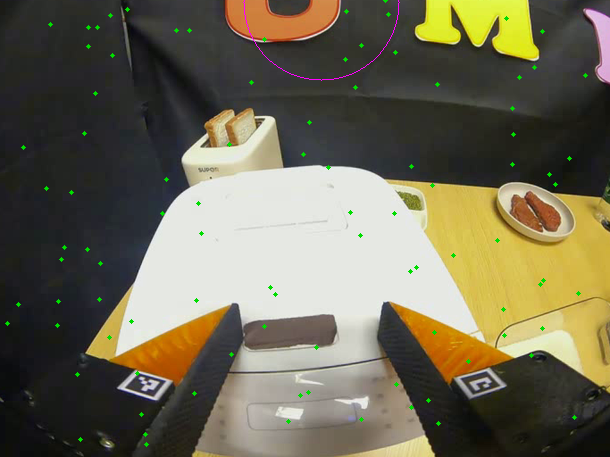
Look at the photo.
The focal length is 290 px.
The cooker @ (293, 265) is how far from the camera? 20.2 cm.
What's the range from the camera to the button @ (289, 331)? 15.3 cm.
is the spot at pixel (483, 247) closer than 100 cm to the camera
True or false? True.
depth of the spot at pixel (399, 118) 57.8 cm.
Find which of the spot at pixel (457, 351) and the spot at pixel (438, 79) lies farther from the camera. The spot at pixel (438, 79).
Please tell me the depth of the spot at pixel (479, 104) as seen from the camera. 51.3 cm.
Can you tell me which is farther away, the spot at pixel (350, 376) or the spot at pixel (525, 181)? The spot at pixel (525, 181).
